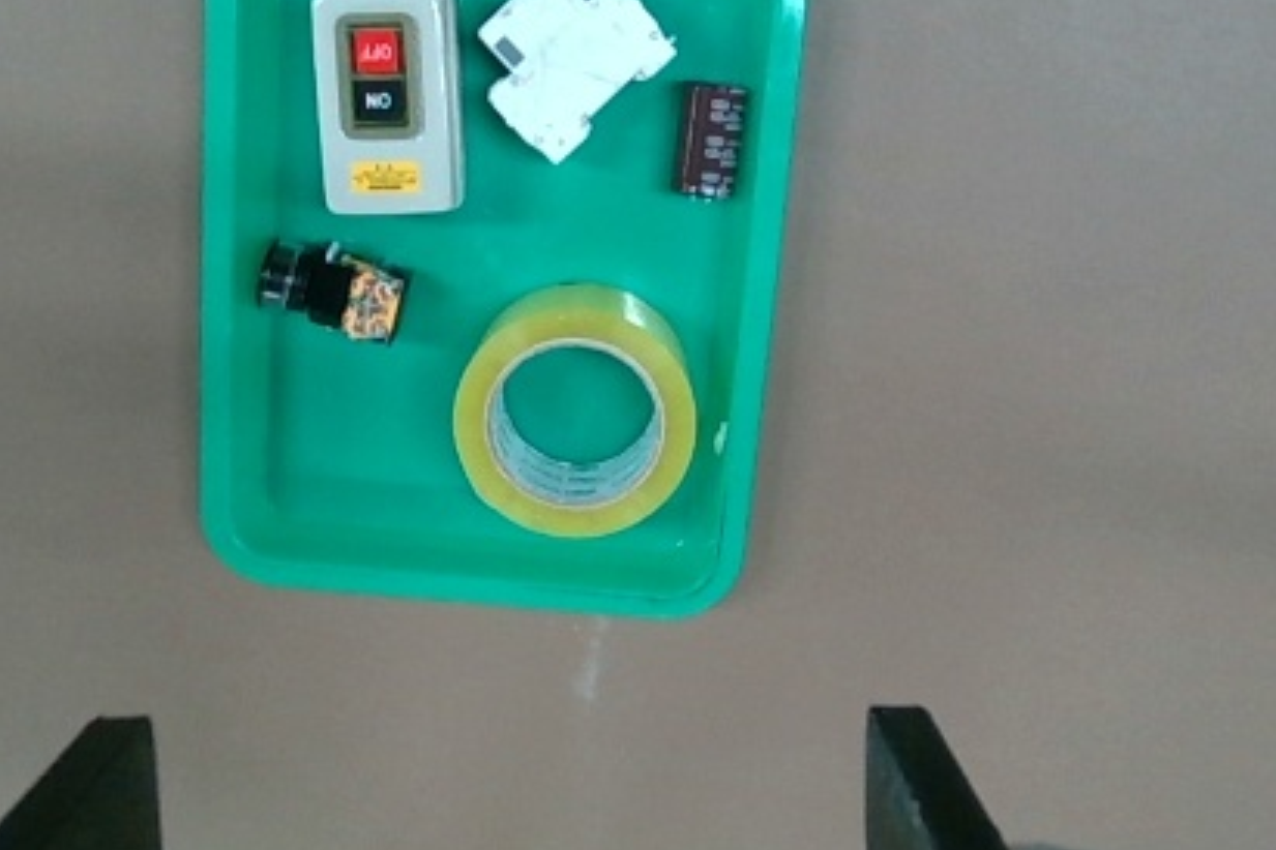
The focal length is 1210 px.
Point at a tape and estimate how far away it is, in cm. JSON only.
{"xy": [560, 497], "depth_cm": 56.4}
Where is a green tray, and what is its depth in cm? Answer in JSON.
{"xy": [330, 482], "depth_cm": 61.0}
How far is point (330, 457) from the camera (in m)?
0.607
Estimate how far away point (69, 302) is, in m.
0.593
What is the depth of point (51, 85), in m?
0.568
